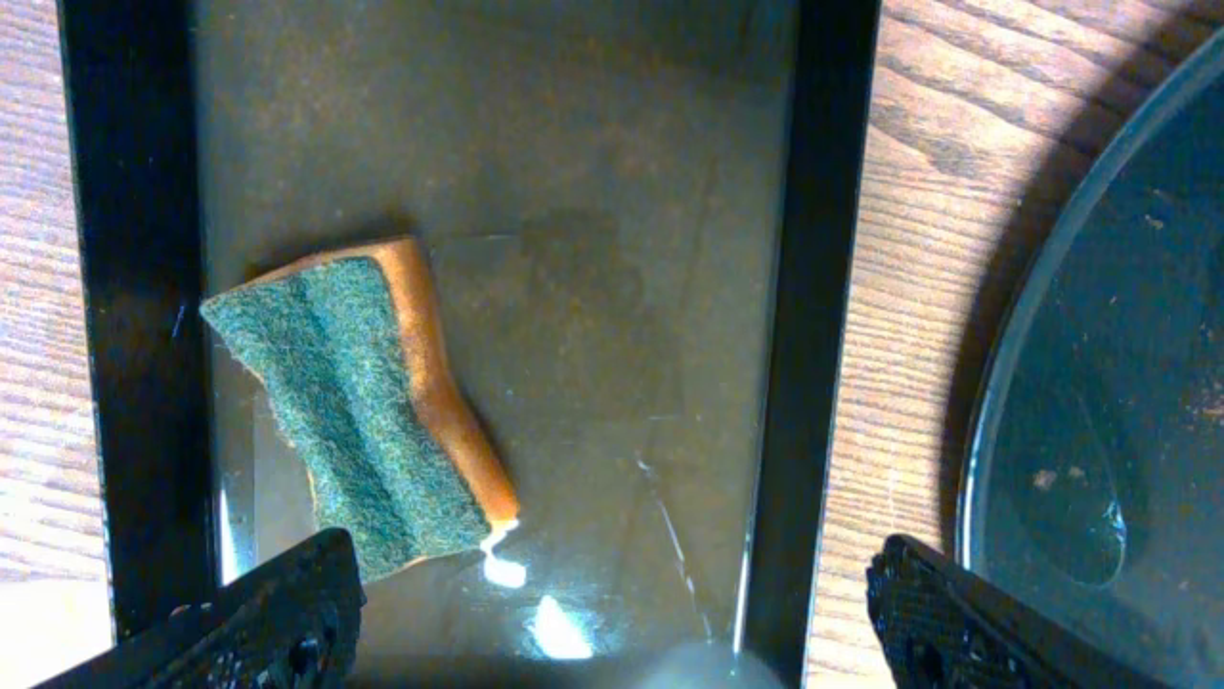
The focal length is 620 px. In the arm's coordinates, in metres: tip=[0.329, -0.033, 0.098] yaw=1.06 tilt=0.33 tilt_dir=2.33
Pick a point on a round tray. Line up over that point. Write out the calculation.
Round tray: at (1108, 383)
Going straight down, the gripper lands at: (579, 403)
Error right in the image: about 0.182 m
Error up in the image: about 0.005 m
Image right, in the arm's axes = (cos(yaw), sin(yaw)) = (cos(1.06), sin(1.06)) = (0.489, 0.872)
Image up, in the arm's axes = (-sin(yaw), cos(yaw)) = (-0.872, 0.489)
Move = error right * image right + error up * image up = 0.182 * (0.489, 0.872) + 0.005 * (-0.872, 0.489) = (0.085, 0.161) m
Target = tip + move = (0.329, -0.033) + (0.085, 0.161) = (0.414, 0.128) m
Distance to move = sqrt(0.085^2 + 0.161^2) = 0.182 m
Lined up to begin with (within 0.02 m)? 0.182 >= 0.02, so no
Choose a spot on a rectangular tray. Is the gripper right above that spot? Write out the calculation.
Rectangular tray: at (838, 288)
Going straight down, the gripper lands at: (579, 403)
Error right in the image: about 0.067 m
Error up in the image: about 0.040 m
Image right, in the arm's axes = (cos(yaw), sin(yaw)) = (cos(1.06), sin(1.06)) = (0.489, 0.872)
Image up, in the arm's axes = (-sin(yaw), cos(yaw)) = (-0.872, 0.489)
Move = error right * image right + error up * image up = 0.067 * (0.489, 0.872) + 0.040 * (-0.872, 0.489) = (-0.002, 0.078) m
Target = tip + move = (0.329, -0.033) + (-0.002, 0.078) = (0.327, 0.045) m
Distance to move = sqrt((-0.002)^2 + 0.078^2) = 0.078 m
Lined up (within 0.02 m)? 0.078 >= 0.02, so no
